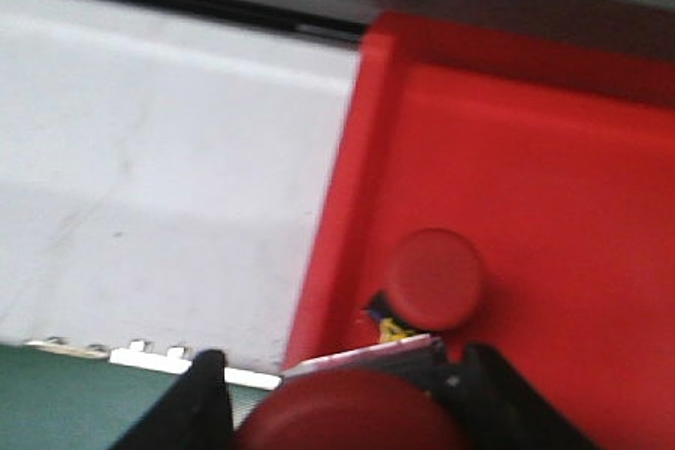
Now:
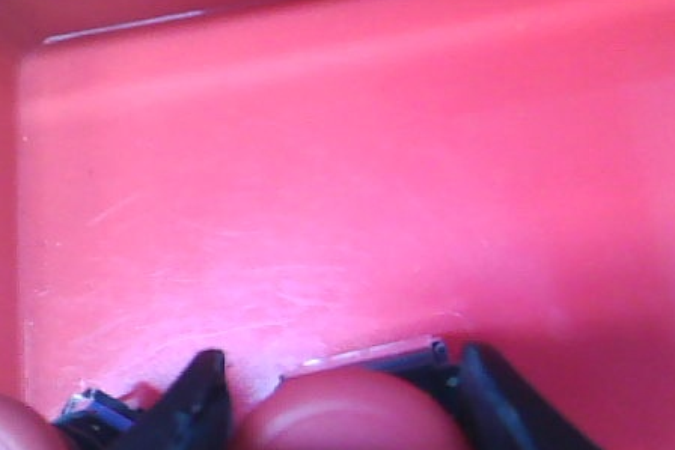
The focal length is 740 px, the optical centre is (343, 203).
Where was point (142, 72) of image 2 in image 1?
[472, 93]
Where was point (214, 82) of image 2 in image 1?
[512, 113]
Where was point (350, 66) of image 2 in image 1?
[591, 133]
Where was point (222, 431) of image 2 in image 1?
on the gripper
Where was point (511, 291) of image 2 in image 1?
[646, 287]
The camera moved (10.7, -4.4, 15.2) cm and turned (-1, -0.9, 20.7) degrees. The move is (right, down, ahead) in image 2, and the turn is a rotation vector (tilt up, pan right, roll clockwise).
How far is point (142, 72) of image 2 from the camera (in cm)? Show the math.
Same point in image 1: (472, 93)
Lens distortion: small
Corrected for the turn = (472, 93) rotated by (1, 0.9, -20.7) degrees = (434, 39)
Shift in x = 434 - 142 = 292 px
Pixels from centre = 434 - 343 = 91 px
Depth = (focal length · move right - pixels from centre · move ahead) / shift = (740 · 10.7 - 91 · 15.2) / 292 = (7918 - 1383.2) / 292 = 6534.8 / 292 = 22.4 cm
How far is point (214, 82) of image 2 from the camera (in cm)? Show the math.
Same point in image 1: (512, 113)
Lens distortion: small
Corrected for the turn = (512, 113) rotated by (1, 0.9, -20.7) degrees = (479, 43)
Shift in x = 479 - 214 = 265 px
Pixels from centre = 479 - 343 = 136 px
Depth = (focal length · move right - pixels from centre · move ahead) / shift = (740 · 10.7 - 136 · 15.2) / 265 = (7918 - 2067.2) / 265 = 5850.8 / 265 = 22.1 cm
